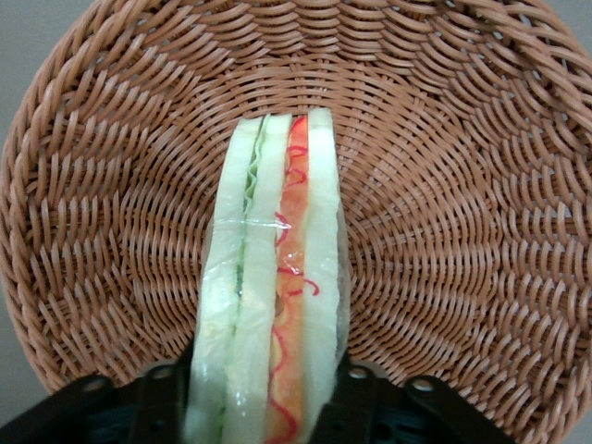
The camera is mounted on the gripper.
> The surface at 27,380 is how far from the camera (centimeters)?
25.0
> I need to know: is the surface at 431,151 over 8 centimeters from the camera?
yes
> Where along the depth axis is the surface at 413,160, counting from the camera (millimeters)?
190
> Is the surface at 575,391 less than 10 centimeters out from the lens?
no
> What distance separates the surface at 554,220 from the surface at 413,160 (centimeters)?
7.2
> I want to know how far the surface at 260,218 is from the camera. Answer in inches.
5.2
